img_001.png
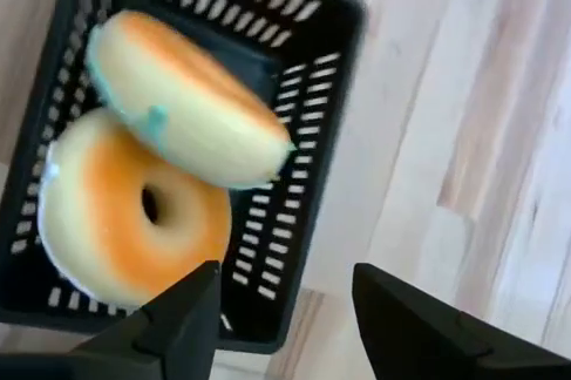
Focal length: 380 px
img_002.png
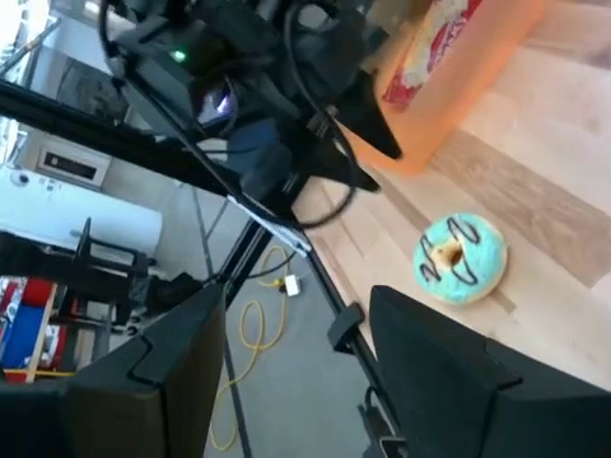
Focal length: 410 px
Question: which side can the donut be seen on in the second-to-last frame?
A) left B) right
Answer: A

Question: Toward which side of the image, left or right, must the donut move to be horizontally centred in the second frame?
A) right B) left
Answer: B

